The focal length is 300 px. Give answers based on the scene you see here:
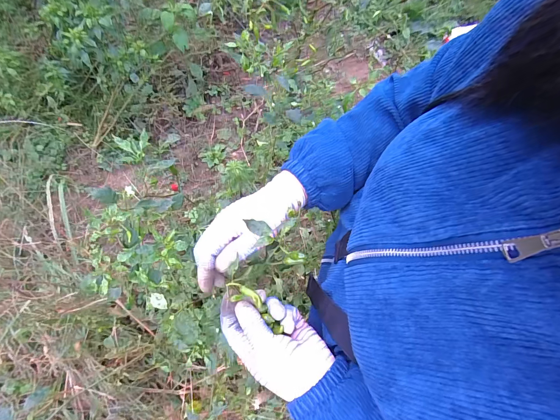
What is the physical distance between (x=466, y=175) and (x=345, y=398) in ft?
0.724

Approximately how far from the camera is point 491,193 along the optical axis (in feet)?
0.577

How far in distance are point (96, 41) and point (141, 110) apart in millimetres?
441

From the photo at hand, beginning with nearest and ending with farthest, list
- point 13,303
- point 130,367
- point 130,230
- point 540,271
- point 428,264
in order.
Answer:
point 540,271 < point 428,264 < point 130,230 < point 130,367 < point 13,303

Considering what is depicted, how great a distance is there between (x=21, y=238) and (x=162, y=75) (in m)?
1.036

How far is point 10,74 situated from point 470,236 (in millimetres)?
1661

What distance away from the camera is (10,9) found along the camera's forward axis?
4.212 ft

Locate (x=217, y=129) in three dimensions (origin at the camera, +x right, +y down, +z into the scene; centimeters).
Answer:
(-34.5, -44.0, 162.5)

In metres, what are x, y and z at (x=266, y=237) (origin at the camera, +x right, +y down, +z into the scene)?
(-0.015, 0.030, 0.324)

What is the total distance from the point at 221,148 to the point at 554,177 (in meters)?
1.536

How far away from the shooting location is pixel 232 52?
483 mm

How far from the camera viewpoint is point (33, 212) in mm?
1194

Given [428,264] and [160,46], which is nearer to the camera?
[428,264]

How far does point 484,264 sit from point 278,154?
1.427 meters

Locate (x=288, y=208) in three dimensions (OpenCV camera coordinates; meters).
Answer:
(0.010, -0.002, 0.354)

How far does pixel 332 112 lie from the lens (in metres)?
0.690

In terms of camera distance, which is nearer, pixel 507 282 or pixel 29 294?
pixel 507 282

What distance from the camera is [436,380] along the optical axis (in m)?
0.177

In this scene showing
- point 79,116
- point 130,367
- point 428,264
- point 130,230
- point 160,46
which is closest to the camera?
point 428,264

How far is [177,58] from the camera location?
1573 millimetres

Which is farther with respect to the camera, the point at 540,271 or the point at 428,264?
the point at 428,264

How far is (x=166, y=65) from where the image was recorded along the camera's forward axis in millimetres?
1597

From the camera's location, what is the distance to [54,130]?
131.2 centimetres
